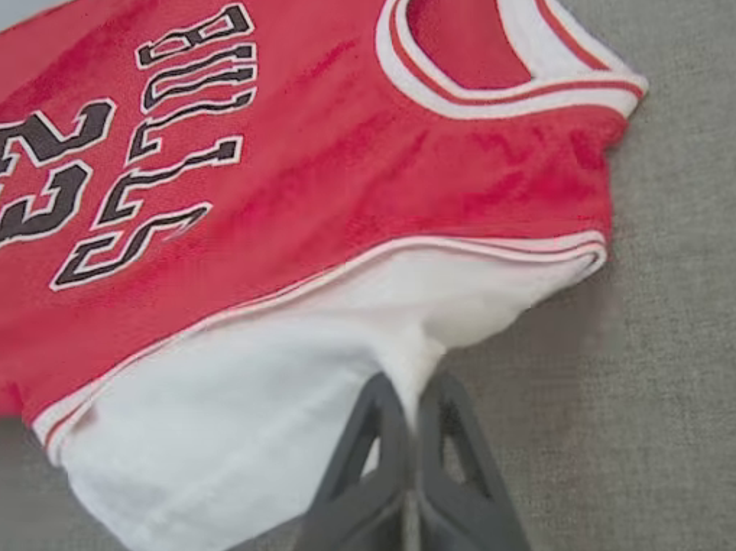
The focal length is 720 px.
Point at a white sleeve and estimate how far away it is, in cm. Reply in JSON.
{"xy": [208, 437], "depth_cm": 15.3}
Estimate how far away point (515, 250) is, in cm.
19.6
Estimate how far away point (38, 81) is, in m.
0.351
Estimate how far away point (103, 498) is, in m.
0.163
